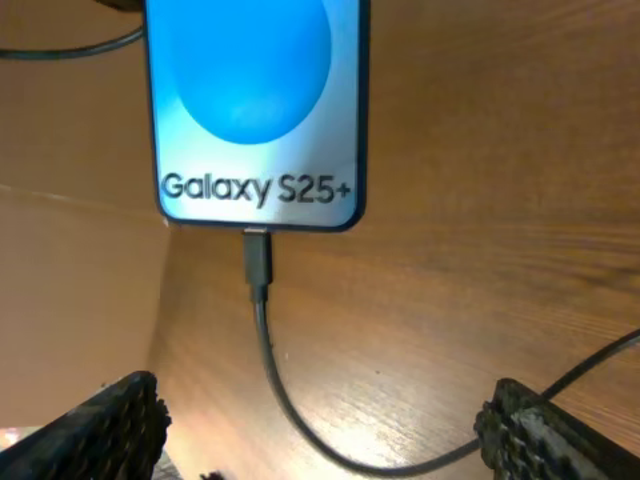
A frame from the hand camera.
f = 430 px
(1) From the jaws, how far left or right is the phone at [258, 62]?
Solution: left: 0.021 meters
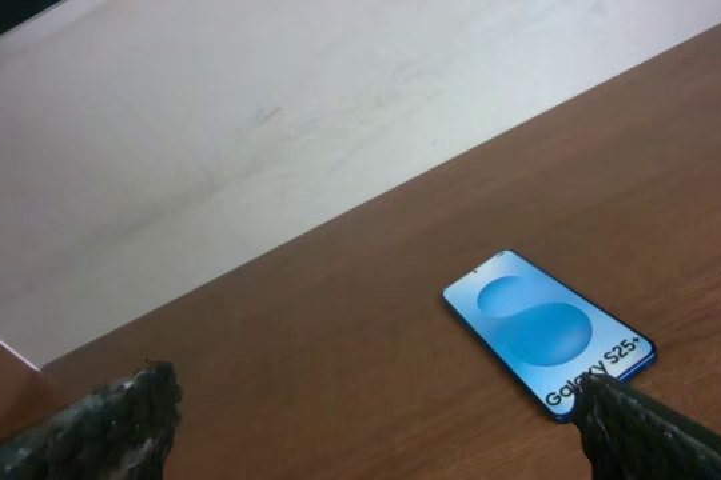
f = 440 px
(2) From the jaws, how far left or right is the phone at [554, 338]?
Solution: right: 0.114 meters
